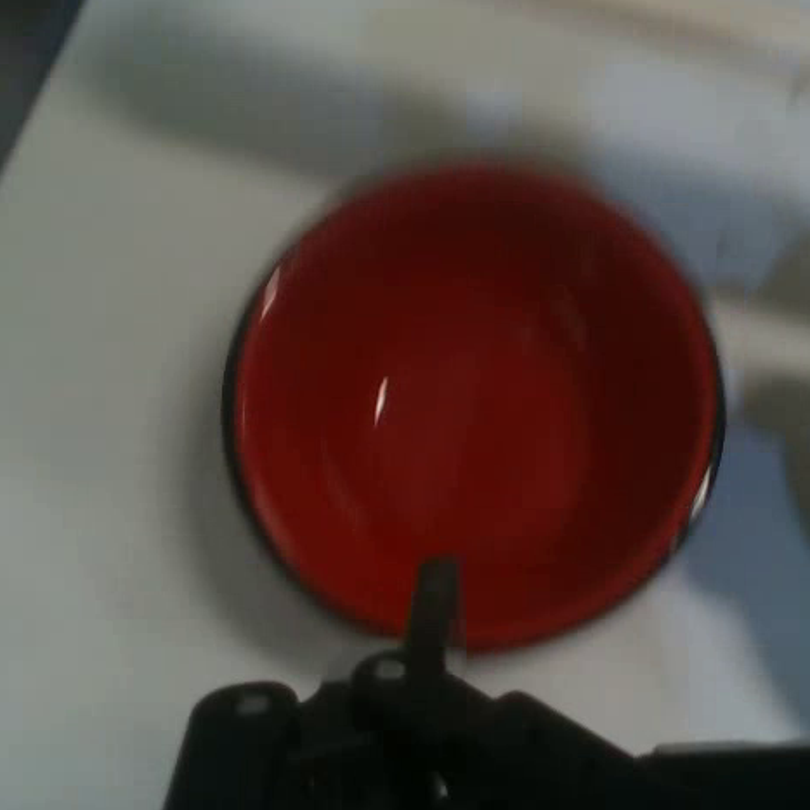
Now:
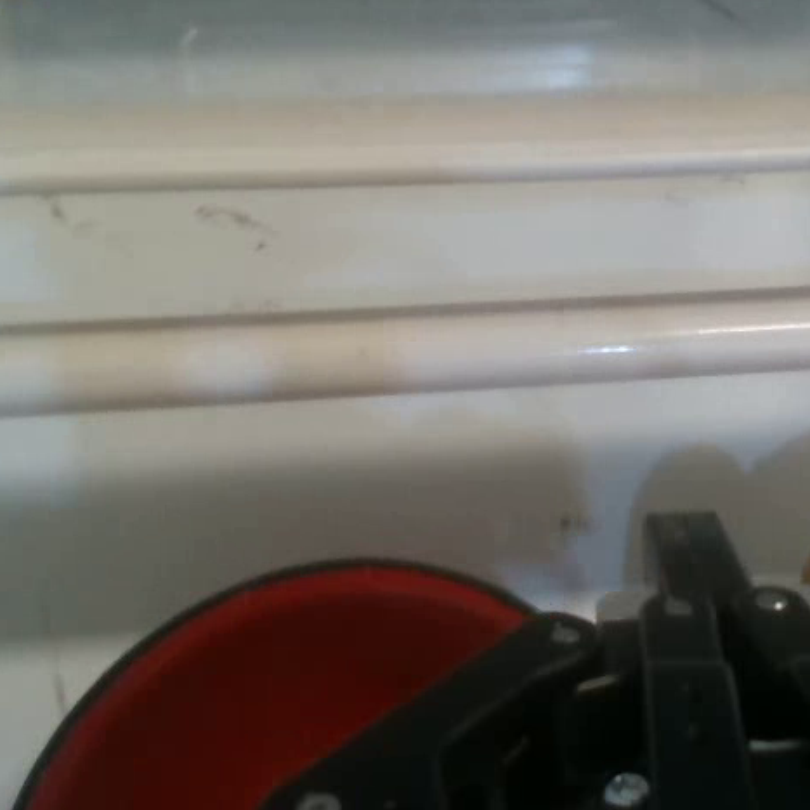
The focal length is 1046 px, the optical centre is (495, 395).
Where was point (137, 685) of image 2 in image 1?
[370, 211]
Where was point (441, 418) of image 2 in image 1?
[650, 132]
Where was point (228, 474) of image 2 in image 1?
[473, 117]
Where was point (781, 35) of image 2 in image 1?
out of view
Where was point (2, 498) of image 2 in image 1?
[310, 77]
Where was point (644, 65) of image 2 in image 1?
out of view
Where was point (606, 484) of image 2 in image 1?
[763, 227]
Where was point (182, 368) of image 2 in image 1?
out of view
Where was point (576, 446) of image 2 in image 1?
[751, 190]
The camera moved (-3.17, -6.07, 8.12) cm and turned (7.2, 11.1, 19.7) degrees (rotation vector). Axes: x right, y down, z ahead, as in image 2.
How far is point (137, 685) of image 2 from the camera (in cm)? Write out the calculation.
Same point in image 1: (370, 211)
Lens distortion: small
Without the rotation = (370, 211) rotated by (-7.2, -11.1, -19.7) degrees = (128, 427)
Shift in y = 427 - 685 = -258 px
Pixels from centre = 427 - 395 = 32 px
Depth = (focal length * move down - pixels from centre * move ahead) / shift = (1046 * (-6.07) - 32 * 8.12) / (-258) = (-6349.22 - 259.84) / (-258) = -6609.06 / (-258) = 25.6 cm
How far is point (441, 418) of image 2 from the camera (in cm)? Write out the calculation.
Same point in image 1: (650, 132)
Lens distortion: small
Without the rotation = (650, 132) rotated by (-7.2, -11.1, -19.7) degrees = (376, 265)
Shift in y = 265 - 418 = -153 px
Pixels from centre = 265 - 395 = -130 px
Depth = (focal length * move down - pixels from centre * move ahead) / shift = (1046 * (-6.07) - (-130) * 8.12) / (-153) = (-6349.22 - (-1055.6)) / (-153) = -5293.62 / (-153) = 34.6 cm
